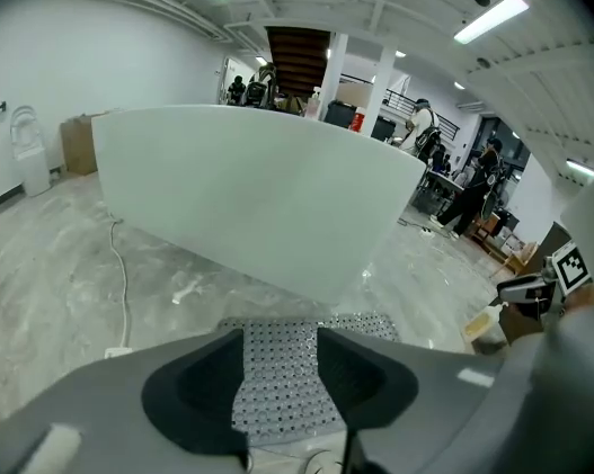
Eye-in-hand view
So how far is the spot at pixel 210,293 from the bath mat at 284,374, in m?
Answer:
0.365 metres
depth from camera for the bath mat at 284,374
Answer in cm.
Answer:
38.4 centimetres
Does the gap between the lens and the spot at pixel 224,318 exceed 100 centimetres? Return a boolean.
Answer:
false
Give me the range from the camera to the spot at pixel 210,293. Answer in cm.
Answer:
53.9 centimetres
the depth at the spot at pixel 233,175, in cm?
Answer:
45.5 centimetres
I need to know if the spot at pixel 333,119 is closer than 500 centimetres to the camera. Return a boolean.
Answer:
true
